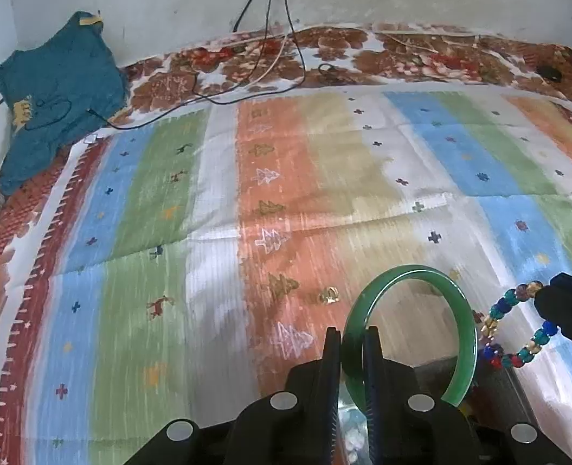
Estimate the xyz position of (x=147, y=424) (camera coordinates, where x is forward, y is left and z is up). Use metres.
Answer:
(0.253, 0.138, -0.169)

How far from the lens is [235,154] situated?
0.536m

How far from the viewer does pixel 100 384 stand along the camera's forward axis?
28.4cm

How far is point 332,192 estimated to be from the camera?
1.476 feet

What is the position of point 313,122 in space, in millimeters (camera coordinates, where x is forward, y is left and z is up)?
(586, -44, 200)

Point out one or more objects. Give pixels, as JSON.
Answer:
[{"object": "green bangle", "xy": [464, 334]}, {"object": "beaded bracelet", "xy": [508, 329]}]

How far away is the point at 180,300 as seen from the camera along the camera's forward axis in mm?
348

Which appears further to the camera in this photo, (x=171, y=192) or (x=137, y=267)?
(x=171, y=192)

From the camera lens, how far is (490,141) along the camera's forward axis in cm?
52.4

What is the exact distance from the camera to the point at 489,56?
2.585ft

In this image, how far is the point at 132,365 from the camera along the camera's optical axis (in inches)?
11.73

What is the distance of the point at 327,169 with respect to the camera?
48.7 cm

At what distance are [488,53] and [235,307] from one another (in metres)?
1.031

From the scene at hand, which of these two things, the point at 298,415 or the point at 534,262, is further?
the point at 534,262

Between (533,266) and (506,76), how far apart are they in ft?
2.427

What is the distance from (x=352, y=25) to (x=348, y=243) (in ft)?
2.703

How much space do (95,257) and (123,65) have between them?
79.3cm

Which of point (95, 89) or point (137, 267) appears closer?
point (137, 267)
